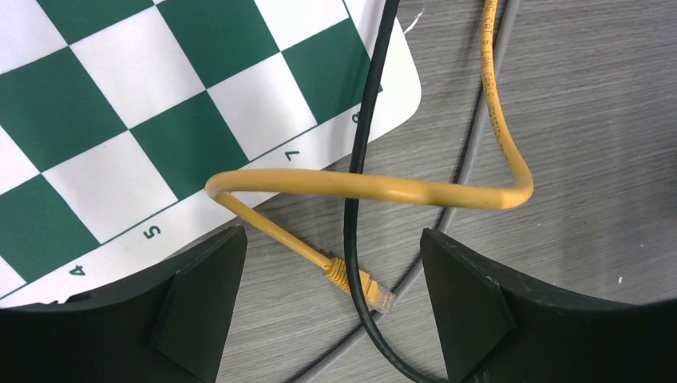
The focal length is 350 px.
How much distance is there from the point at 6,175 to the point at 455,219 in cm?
21.5

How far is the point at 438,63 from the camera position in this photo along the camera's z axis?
0.581ft

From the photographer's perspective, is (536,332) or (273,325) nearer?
(536,332)

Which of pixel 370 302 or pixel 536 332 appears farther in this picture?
pixel 370 302

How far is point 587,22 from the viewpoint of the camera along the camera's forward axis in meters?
0.194

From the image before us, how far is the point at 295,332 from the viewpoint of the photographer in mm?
192

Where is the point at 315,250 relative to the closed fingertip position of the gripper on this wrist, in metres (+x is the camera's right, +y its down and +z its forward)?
(-0.009, 0.012, 0.034)

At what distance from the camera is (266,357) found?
0.627ft

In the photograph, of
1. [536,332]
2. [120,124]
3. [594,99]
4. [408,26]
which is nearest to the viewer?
[536,332]

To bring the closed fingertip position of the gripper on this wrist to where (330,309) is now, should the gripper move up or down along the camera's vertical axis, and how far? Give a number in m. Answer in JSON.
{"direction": "down", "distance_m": 0.048}

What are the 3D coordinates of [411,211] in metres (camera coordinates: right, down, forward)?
(0.041, 0.011, 0.193)

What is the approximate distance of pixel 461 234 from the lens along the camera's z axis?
0.675 feet

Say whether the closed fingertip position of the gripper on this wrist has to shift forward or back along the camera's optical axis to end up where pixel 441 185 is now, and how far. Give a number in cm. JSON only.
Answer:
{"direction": "back", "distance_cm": 6.1}

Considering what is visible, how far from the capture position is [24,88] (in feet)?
0.441

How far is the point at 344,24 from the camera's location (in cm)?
15.9

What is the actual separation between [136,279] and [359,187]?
0.204 feet

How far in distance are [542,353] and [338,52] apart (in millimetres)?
142

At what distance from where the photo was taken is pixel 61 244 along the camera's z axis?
0.494 ft

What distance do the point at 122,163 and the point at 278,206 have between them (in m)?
0.071

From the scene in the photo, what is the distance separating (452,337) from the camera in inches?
4.39

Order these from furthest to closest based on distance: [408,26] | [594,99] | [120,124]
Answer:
[594,99]
[408,26]
[120,124]

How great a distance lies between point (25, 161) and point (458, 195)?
168mm

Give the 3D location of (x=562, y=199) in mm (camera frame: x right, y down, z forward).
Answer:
(144, 5, 220)

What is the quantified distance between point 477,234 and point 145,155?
18.3 centimetres

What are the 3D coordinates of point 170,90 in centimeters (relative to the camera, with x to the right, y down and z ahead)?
(-7.2, -4.4, 14.8)

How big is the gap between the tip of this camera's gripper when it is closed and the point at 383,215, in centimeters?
4.9

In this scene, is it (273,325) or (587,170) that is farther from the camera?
(587,170)
